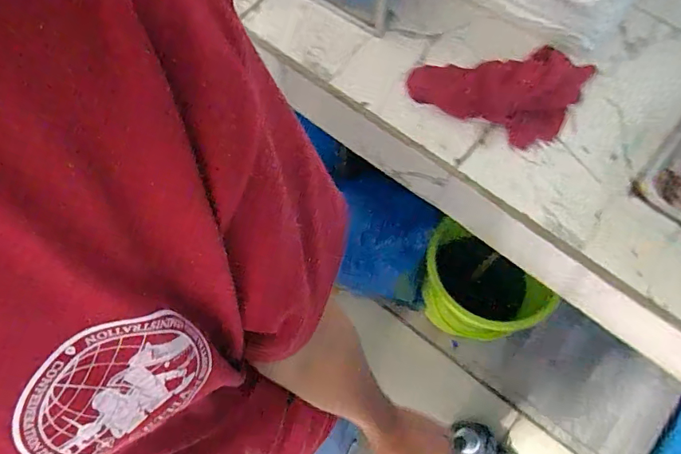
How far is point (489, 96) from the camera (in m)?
0.63
